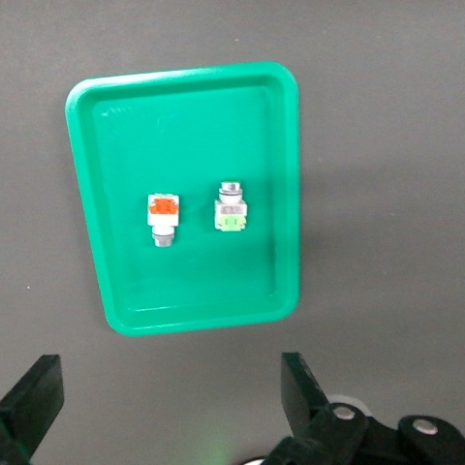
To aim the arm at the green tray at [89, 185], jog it 12 cm to the left and 10 cm up.
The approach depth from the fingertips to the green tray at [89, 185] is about 29 cm.
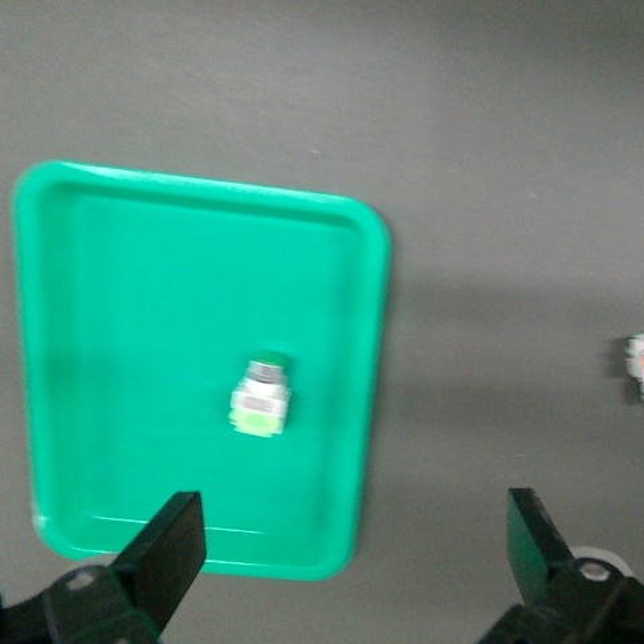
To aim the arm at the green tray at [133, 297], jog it 19 cm to the left and 6 cm up.
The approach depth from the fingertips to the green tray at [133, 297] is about 25 cm.
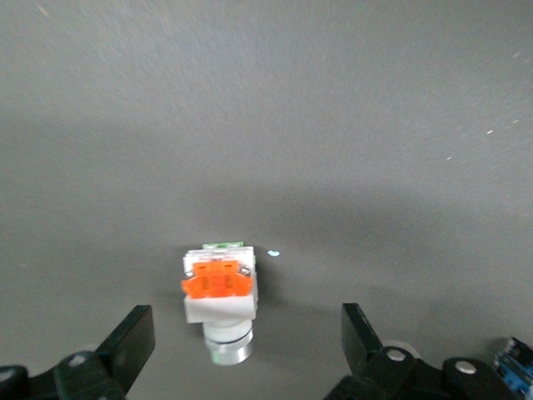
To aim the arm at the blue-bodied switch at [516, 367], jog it 16 cm to the right and 4 cm down.
